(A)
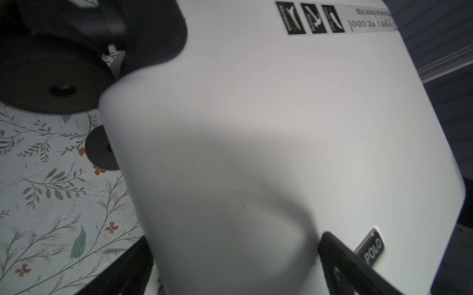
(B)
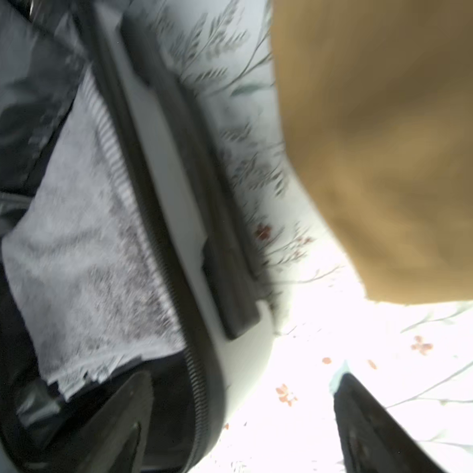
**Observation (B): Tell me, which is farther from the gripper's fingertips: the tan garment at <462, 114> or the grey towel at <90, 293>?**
grey towel

